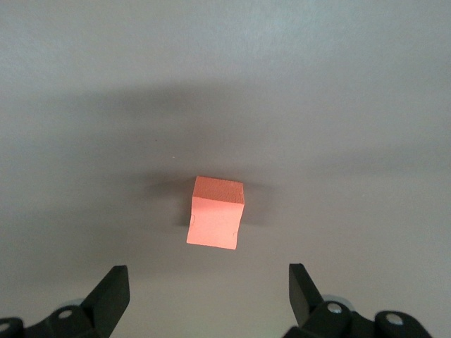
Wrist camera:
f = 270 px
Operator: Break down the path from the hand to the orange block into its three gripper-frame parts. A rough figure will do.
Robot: Right by 0 centimetres, up by 1 centimetre, forward by 14 centimetres.
